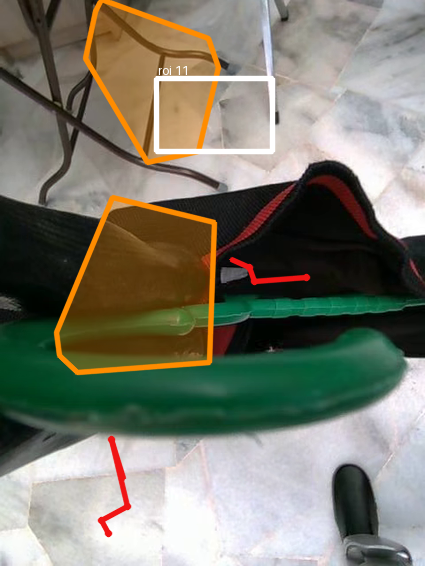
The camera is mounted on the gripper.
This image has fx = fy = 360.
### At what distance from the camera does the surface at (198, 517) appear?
26.7 inches

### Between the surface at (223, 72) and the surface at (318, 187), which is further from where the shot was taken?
The surface at (223, 72)

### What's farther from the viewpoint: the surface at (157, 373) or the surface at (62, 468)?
The surface at (62, 468)

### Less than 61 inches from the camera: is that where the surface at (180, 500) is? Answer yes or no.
Yes

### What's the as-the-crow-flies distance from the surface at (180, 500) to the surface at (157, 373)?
29.6 inches

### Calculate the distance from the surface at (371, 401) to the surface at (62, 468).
34.6 inches

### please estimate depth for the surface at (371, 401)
3.1 inches

